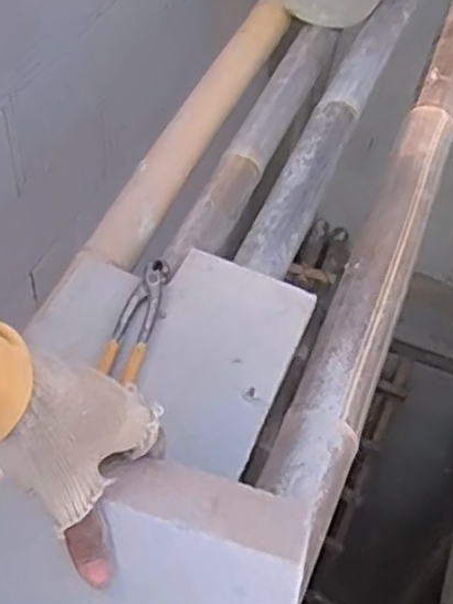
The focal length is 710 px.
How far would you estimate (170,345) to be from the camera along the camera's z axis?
0.718 m

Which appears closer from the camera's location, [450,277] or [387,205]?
[387,205]

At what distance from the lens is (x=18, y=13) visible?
38.60 inches

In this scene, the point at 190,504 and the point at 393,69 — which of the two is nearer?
the point at 190,504

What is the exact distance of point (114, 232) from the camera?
31.88 inches

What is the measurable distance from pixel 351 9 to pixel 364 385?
61.2 cm

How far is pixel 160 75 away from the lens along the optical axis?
1.468 metres

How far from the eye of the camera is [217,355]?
72.2 cm

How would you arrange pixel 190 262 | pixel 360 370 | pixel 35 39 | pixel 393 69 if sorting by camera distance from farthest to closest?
pixel 393 69
pixel 35 39
pixel 190 262
pixel 360 370

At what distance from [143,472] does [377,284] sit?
0.383 meters

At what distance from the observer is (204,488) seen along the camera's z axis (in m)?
0.465

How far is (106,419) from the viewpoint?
0.436 meters

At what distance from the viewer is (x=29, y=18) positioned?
1.013m

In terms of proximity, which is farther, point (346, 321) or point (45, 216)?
point (45, 216)

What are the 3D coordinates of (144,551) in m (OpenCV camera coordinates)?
(-0.048, 0.143, 0.426)

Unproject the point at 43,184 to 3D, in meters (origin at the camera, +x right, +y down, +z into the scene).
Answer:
(-0.334, -0.213, 1.262)

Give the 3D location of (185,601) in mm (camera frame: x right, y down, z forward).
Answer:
(-25, 169, 424)

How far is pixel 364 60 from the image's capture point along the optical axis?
3.288 ft

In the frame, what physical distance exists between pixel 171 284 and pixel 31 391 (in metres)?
0.372

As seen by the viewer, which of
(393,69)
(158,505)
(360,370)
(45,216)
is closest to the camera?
(158,505)

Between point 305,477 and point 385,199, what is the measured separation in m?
0.367

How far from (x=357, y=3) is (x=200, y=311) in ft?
1.869

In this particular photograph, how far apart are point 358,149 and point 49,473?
2010mm
